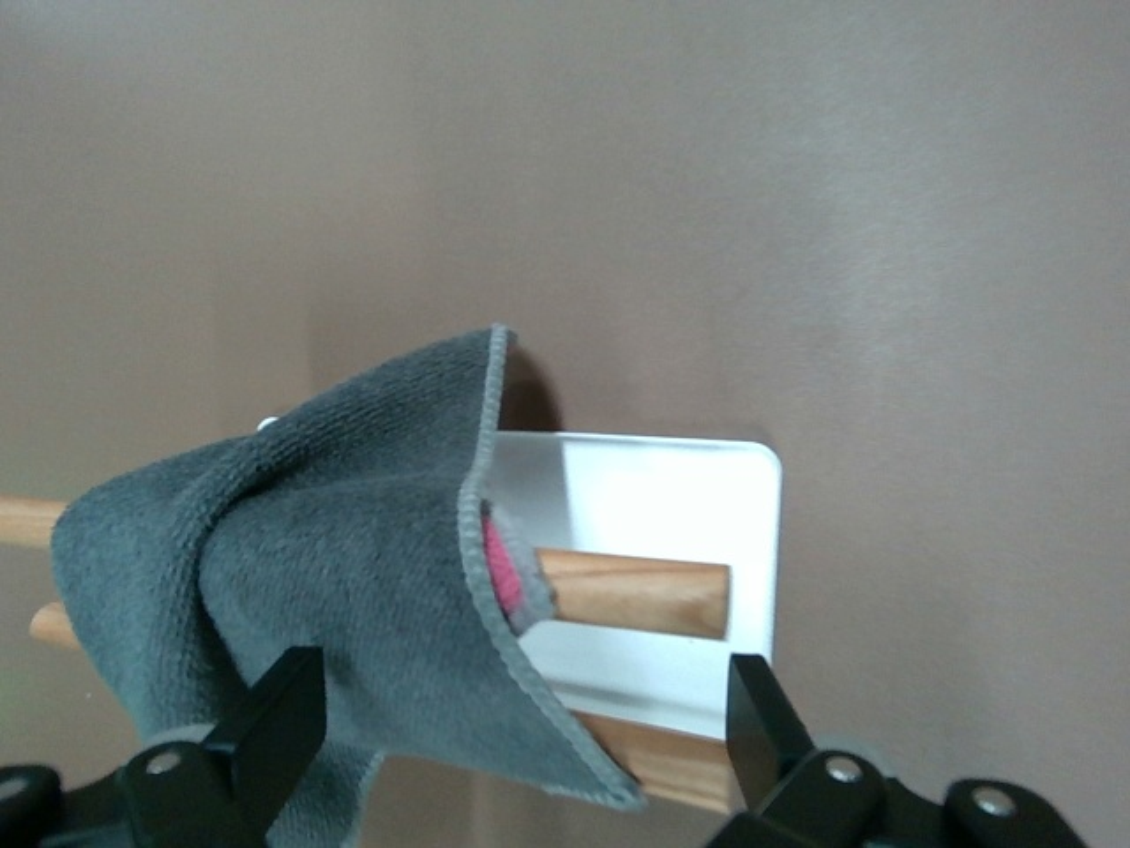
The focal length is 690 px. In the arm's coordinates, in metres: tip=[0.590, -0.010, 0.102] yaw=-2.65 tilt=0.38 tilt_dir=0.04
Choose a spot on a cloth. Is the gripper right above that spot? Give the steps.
Cloth: pixel (327, 529)
Spot straight below the gripper: (527, 690)
Offset right in the image: about -0.036 m
Offset up in the image: about 0.040 m
Image right, in the arm's axes = (cos(yaw), sin(yaw)) = (cos(-2.65), sin(-2.65)) = (-0.882, -0.472)
Image up, in the arm's axes = (-sin(yaw), cos(yaw)) = (0.472, -0.882)
Move = offset right * image right + offset up * image up = -0.036 * (-0.882, -0.472) + 0.040 * (0.472, -0.882) = (0.051, -0.018) m
New position = tip + move = (0.590, -0.010) + (0.051, -0.018) = (0.641, -0.028) m
Length of the move = sqrt(0.051^2 + (-0.018)^2) = 0.054 m
Lined up (within 0.02 m)? 0.054 >= 0.02, so no
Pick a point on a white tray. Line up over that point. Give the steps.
White tray: pixel (638, 495)
Spot straight below the gripper: (527, 690)
Offset right in the image: about 0.001 m
Offset up in the image: about 0.044 m
Image right, in the arm's axes = (cos(yaw), sin(yaw)) = (cos(-2.65), sin(-2.65)) = (-0.882, -0.472)
Image up, in the arm's axes = (-sin(yaw), cos(yaw)) = (0.472, -0.882)
Move = offset right * image right + offset up * image up = 0.001 * (-0.882, -0.472) + 0.044 * (0.472, -0.882) = (0.020, -0.039) m
New position = tip + move = (0.590, -0.010) + (0.020, -0.039) = (0.610, -0.049) m
Length of the move = sqrt(0.020^2 + (-0.039)^2) = 0.044 m
Lined up to begin with (within 0.02 m)? 0.044 >= 0.02, so no
